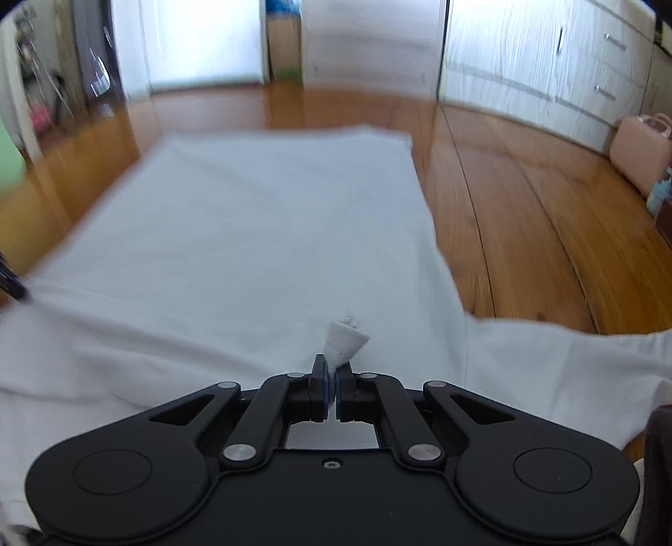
Which sits further from the lens, the spot at pixel 177,346 or the spot at pixel 460,87?
spot at pixel 460,87

From the camera, how far is the spot at pixel 305,342 in inches? Digits only.
8.8

Which is farther out, the spot at pixel 185,89 or the spot at pixel 447,221?
spot at pixel 185,89

I need to know: is the spot at pixel 397,156 over 34 inches from the camera?
no

Distance between the spot at pixel 177,346 and the spot at pixel 397,156 please
Answer in inches. Digits only.
15.8

Give the depth of the spot at pixel 153,245 relative to the camera. Answer in inches. Digits only.
11.7

